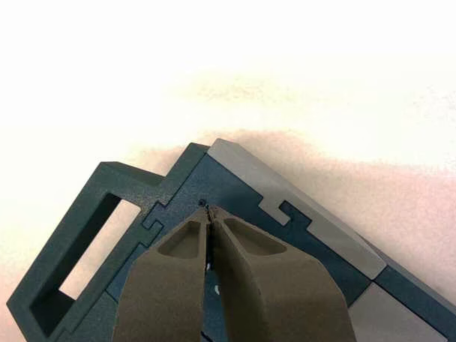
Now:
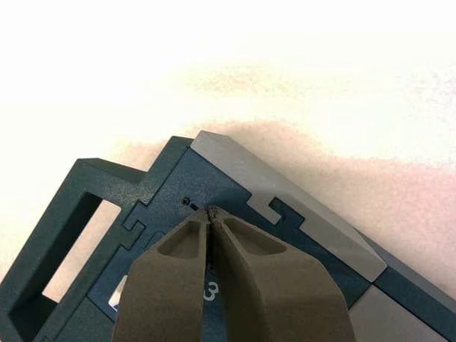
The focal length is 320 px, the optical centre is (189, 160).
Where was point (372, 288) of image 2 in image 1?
[372, 285]
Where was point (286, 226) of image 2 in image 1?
[295, 227]
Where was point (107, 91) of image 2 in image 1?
[123, 99]
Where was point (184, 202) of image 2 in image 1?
[200, 203]
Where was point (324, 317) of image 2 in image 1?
on the gripper
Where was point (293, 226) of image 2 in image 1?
[301, 228]
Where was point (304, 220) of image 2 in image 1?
[311, 221]
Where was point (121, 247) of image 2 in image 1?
[140, 245]
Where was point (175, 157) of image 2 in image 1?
[192, 162]
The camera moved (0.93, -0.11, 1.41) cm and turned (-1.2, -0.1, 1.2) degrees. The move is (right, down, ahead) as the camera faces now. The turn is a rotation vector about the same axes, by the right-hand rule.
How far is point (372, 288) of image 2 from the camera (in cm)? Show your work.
Same point in image 1: (372, 285)
Lens distortion: small
Without the rotation = (372, 285) rotated by (1.2, 0.1, -1.2) degrees = (374, 274)
Parallax in y = 274 - 288 = -14 px
Pixels from centre = 274 - 160 = 114 px
Depth = (focal length · move down - pixels from centre · move ahead) / parallax = (320 · (-0.11) - 114 · 1.41) / (-14) = (-35.2 - 160.74) / (-14) = -195.94 / (-14) = 14.0 cm
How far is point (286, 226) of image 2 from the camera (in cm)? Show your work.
Same point in image 1: (295, 227)
Lens distortion: small
Without the rotation = (295, 227) rotated by (1.2, 0.1, -1.2) degrees = (296, 218)
Parallax in x = 296 - 286 = 10 px
Pixels from centre = 296 - 189 = 107 px
Depth = (focal length · move right - pixels from centre · move ahead) / parallax = (320 · 0.93 - 107 · 1.41) / 10 = (297.6 - 150.87) / 10 = 146.73 / 10 = 14.7 cm
